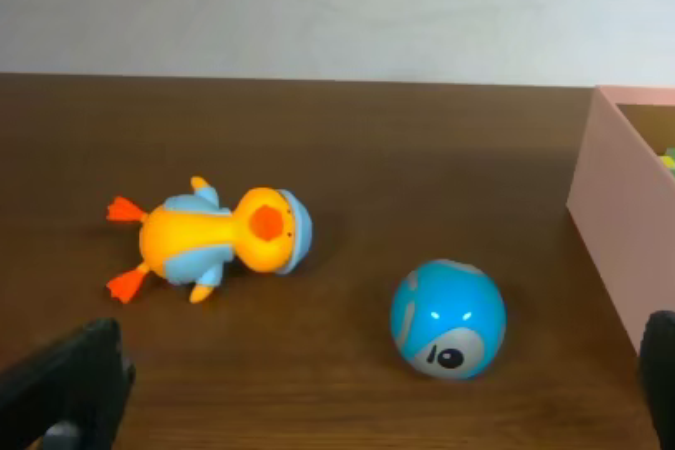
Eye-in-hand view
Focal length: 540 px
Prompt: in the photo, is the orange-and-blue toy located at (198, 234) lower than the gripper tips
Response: No.

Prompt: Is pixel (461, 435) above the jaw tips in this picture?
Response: No.

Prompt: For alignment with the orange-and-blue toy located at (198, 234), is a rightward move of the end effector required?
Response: No.

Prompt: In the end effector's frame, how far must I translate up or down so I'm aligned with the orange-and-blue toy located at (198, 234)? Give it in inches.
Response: 4.3 inches down.

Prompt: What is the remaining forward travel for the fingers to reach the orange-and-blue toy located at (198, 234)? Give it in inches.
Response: Approximately 7.4 inches.

